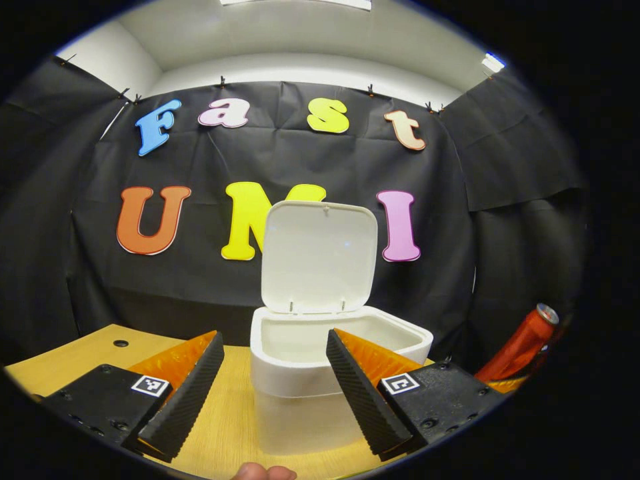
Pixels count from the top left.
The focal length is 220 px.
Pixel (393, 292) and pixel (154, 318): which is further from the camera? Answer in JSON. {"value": "pixel (393, 292)"}
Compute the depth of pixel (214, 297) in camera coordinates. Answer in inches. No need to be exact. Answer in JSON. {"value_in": 22}
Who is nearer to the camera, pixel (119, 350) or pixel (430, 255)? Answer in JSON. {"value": "pixel (119, 350)"}
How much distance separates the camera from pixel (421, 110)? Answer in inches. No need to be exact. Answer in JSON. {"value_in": 32}
